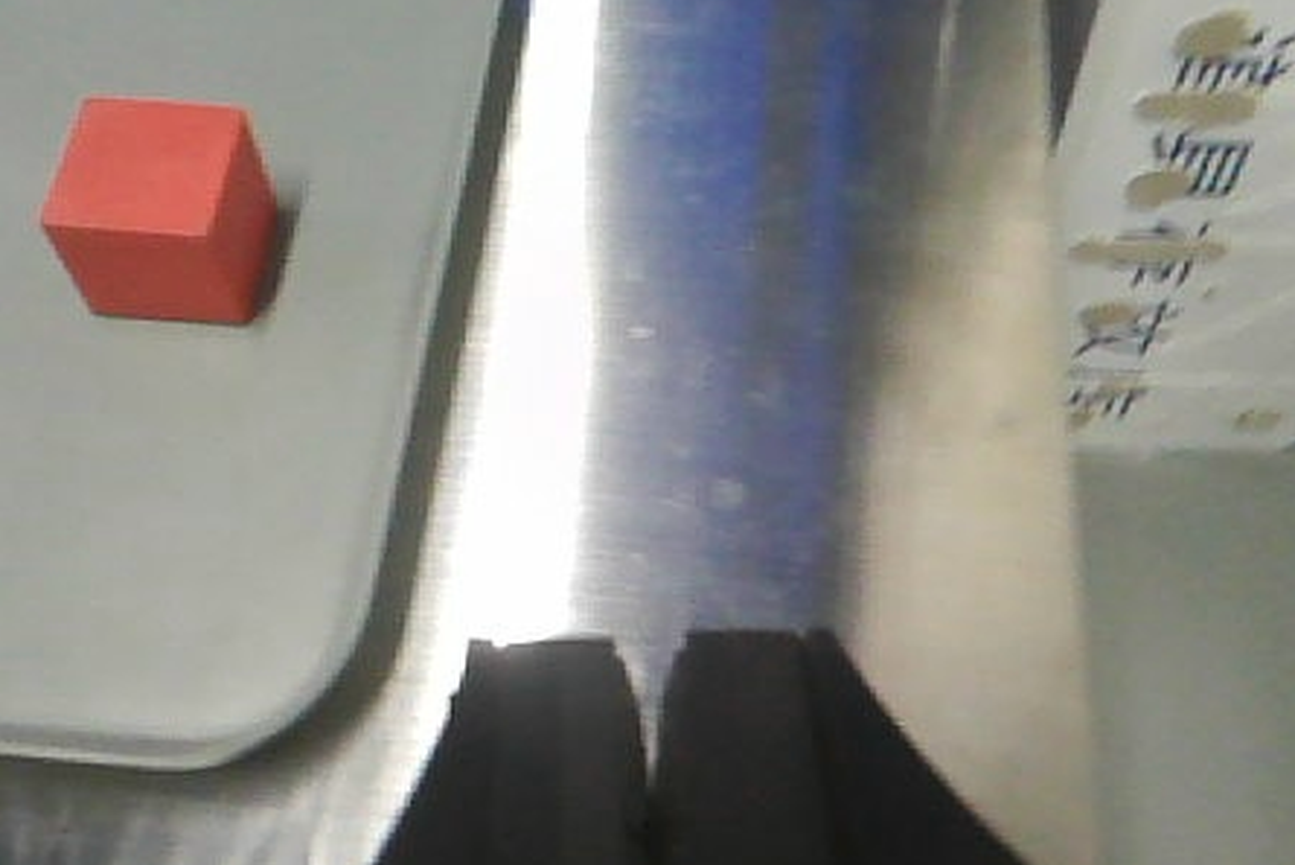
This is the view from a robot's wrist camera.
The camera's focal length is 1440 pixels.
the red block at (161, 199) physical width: 5 centimeters
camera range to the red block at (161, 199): 30 centimeters
